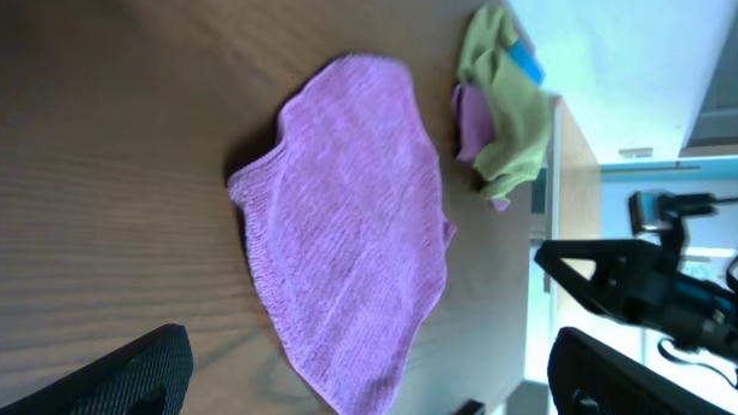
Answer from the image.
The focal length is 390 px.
- At what distance from the camera does pixel (269, 303) appear, in millimetres?
- 286 millimeters
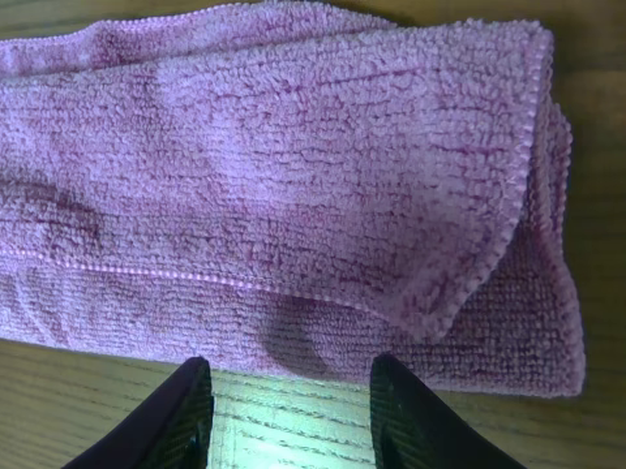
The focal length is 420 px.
- At what distance from the camera does pixel (455, 388) appear, in millimetres?
- 107 millimeters
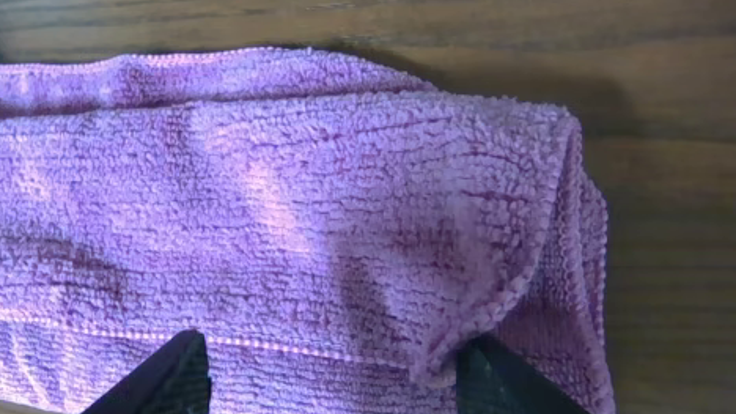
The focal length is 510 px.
- At what distance from the camera does pixel (222, 320) appear, in millimetres?
- 131 millimeters
